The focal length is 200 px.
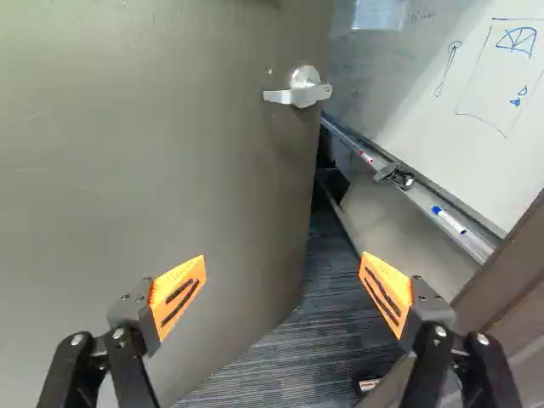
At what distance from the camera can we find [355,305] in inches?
43.03

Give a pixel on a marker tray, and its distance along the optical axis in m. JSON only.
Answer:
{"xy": [425, 200], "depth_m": 0.695}

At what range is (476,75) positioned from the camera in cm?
52.2

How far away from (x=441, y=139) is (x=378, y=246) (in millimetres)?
719

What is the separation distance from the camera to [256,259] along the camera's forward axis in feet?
2.181

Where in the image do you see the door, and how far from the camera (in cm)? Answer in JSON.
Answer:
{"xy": [153, 162], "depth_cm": 34.8}

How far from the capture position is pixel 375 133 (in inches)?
40.05

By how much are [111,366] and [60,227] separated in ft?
1.132

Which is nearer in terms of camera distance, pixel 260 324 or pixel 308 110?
pixel 308 110

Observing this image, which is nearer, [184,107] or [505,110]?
[184,107]

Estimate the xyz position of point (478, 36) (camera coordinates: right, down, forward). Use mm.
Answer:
(521, -458, 501)

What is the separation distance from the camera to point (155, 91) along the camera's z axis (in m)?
0.305

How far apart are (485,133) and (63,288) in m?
0.998

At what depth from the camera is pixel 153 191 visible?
14.55 inches

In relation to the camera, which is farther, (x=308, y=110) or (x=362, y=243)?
(x=362, y=243)

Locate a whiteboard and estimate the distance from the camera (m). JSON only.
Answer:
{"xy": [476, 84], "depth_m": 0.525}

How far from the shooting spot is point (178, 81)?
0.318 m

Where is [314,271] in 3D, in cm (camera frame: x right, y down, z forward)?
(21.7, 37.3, 126.5)

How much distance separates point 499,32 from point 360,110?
28.02 inches

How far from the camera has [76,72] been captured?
0.243m
